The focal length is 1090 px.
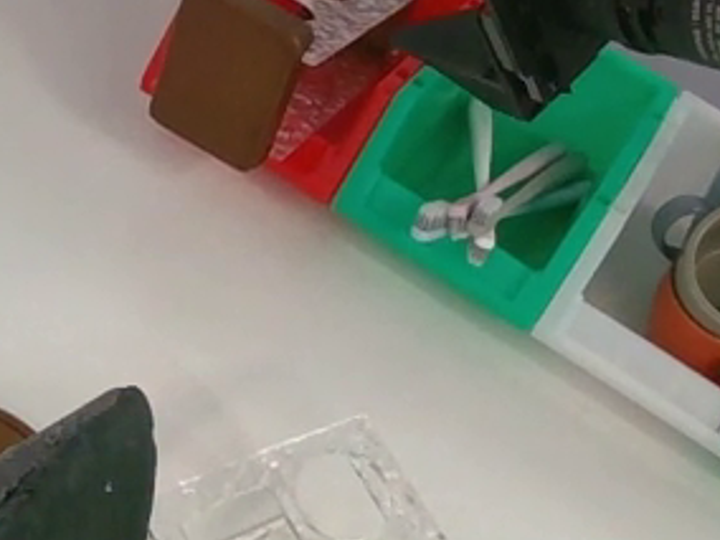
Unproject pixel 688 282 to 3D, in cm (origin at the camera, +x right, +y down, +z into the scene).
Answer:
(16.2, 0.6, 52.4)

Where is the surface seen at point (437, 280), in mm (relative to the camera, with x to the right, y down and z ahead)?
(43, 6, 588)

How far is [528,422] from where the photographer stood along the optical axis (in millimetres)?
544

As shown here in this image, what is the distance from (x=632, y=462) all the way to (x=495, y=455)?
0.247 feet

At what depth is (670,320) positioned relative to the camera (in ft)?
1.80

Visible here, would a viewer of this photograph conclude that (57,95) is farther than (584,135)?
No

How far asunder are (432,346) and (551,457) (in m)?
0.08

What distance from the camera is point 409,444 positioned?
1.702 feet

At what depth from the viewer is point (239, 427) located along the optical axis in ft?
1.64

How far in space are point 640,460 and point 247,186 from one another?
25.3 centimetres

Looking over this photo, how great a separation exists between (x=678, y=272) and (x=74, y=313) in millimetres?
292

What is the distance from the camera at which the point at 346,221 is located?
23.54 inches

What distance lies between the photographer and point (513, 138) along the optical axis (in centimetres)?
67.5

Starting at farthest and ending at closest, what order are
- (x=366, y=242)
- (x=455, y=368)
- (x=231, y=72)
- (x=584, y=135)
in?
(x=584, y=135) > (x=366, y=242) > (x=455, y=368) > (x=231, y=72)

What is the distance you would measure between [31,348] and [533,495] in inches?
9.52

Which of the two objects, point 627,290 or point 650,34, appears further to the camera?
point 627,290

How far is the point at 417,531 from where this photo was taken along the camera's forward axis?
19.19 inches

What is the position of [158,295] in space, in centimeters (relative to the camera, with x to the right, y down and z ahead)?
(-9.6, 1.2, 53.5)

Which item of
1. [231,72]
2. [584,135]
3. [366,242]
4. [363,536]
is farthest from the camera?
[584,135]

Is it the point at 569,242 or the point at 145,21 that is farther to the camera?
the point at 145,21

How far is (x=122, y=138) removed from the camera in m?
0.59

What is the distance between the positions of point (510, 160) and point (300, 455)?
0.25 m

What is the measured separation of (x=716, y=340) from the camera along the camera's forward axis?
0.54 metres
